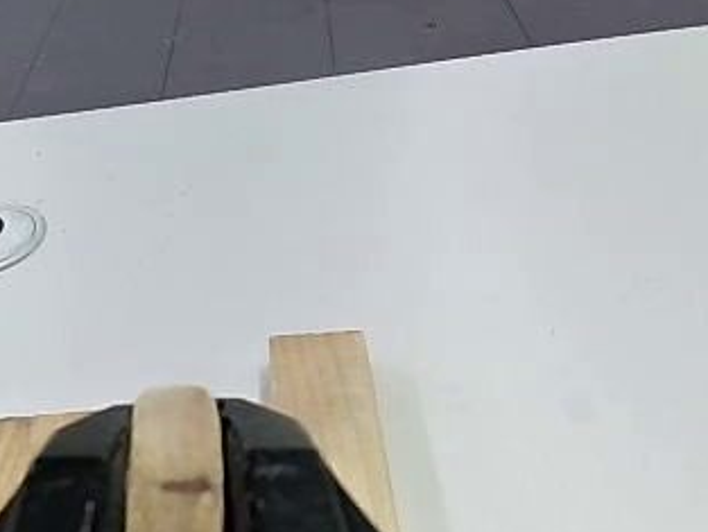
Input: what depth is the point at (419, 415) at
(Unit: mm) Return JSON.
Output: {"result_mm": 247}
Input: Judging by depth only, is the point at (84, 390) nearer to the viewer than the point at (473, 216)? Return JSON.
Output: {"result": true}
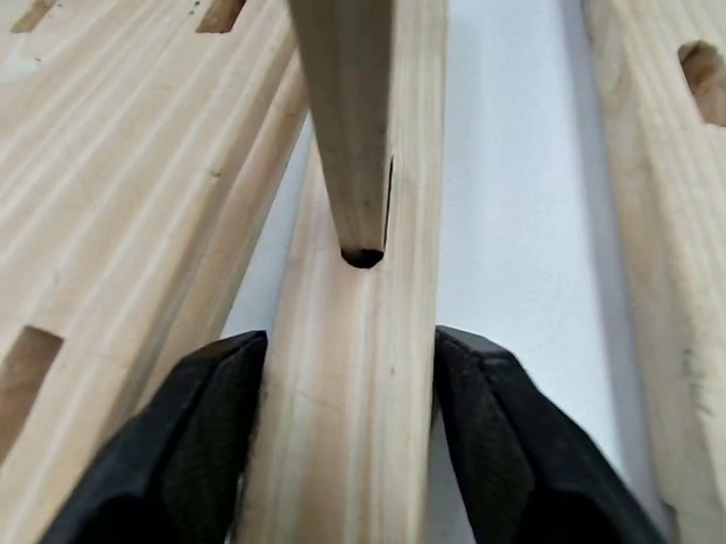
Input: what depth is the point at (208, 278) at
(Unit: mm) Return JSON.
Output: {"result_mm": 106}
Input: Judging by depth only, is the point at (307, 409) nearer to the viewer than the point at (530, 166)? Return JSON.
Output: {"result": true}
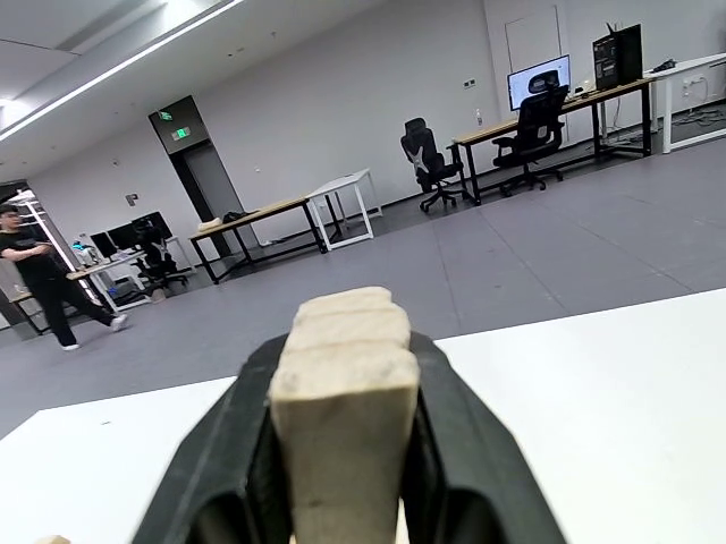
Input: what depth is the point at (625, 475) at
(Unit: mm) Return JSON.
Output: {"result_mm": 237}
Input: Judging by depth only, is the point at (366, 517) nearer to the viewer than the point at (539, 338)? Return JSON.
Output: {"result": true}
